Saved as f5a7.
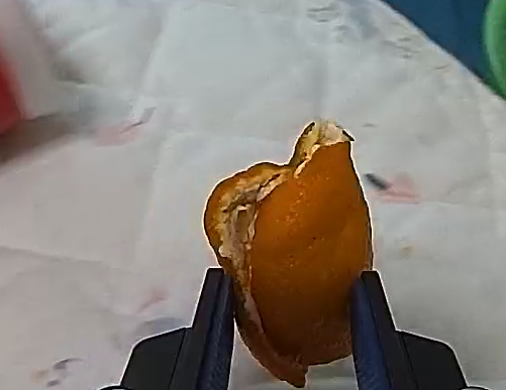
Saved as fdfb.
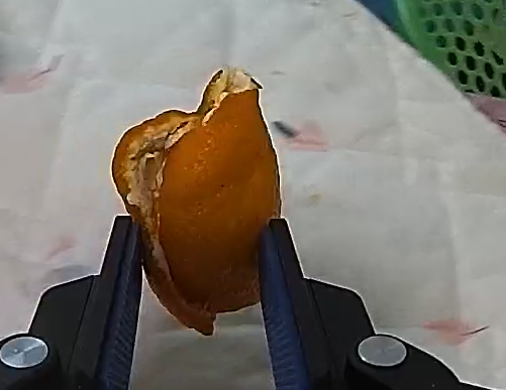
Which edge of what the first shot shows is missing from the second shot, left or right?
left
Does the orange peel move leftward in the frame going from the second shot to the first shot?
no
